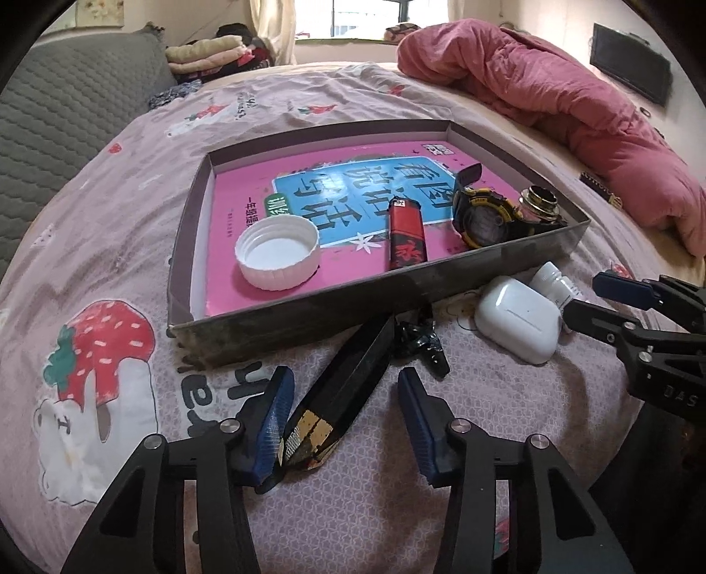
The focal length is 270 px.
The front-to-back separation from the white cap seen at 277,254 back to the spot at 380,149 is 4.5 inches.
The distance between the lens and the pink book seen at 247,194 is 8.5 inches.
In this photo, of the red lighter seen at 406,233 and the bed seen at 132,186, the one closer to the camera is the red lighter.
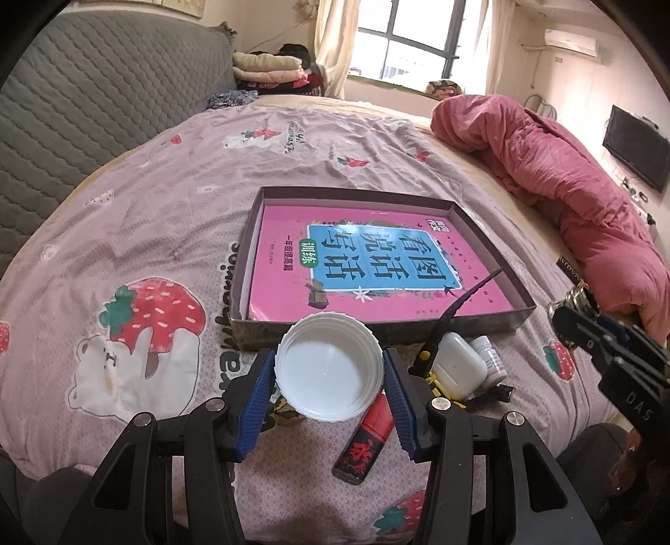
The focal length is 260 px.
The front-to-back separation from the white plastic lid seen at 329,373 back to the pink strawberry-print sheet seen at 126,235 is 5.6 inches.
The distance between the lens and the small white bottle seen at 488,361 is 7.6 inches.
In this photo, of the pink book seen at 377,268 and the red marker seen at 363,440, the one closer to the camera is the red marker.
